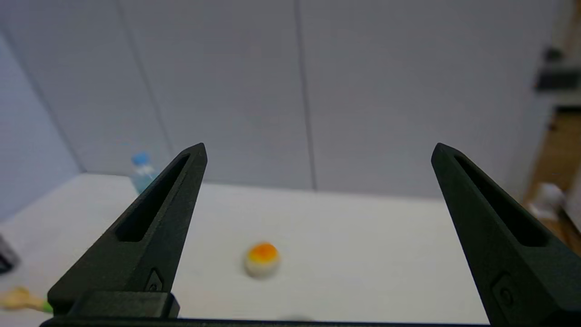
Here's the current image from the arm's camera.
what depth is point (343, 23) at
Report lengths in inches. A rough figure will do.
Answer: 22
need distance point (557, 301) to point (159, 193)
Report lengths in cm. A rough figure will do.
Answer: 11
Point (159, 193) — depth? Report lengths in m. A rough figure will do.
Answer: 0.10
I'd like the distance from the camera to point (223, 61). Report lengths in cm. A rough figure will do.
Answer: 67
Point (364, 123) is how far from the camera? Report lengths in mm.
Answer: 650
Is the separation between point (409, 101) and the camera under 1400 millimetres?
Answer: yes
